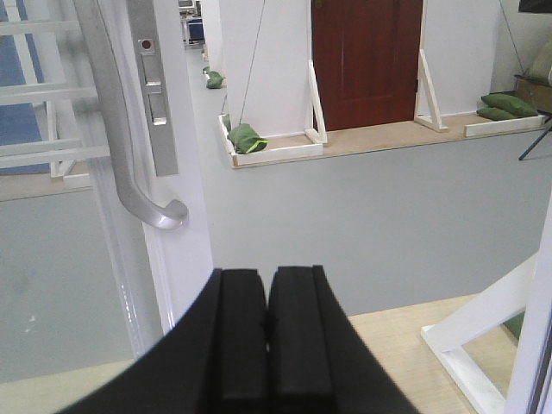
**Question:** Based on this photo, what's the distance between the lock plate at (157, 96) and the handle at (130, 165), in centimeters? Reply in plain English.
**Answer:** The vector from the lock plate at (157, 96) to the handle at (130, 165) has a length of 8.2 centimeters.

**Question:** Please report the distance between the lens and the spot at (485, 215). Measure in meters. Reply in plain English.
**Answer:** Relative to the camera, the spot at (485, 215) sits at a depth of 2.072 meters.

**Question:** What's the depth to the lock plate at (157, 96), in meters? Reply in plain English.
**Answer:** The depth of the lock plate at (157, 96) is 0.464 meters.

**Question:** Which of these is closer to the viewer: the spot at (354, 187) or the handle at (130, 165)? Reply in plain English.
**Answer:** Checking the spot at (354, 187) against the handle at (130, 165), the one with less depth is the handle at (130, 165).

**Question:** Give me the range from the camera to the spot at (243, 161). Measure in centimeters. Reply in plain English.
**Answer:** Relative to the camera, the spot at (243, 161) sits at a depth of 285.8 centimeters.

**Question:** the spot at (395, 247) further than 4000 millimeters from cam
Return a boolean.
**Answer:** false

